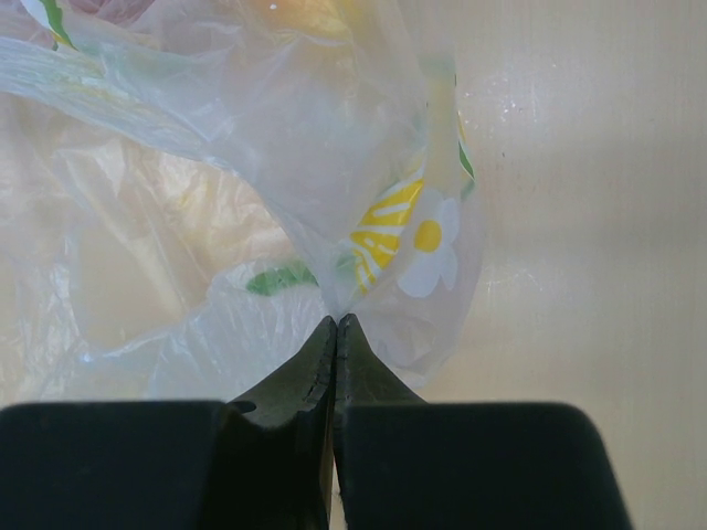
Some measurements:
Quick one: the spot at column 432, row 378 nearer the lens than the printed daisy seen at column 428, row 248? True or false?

False.

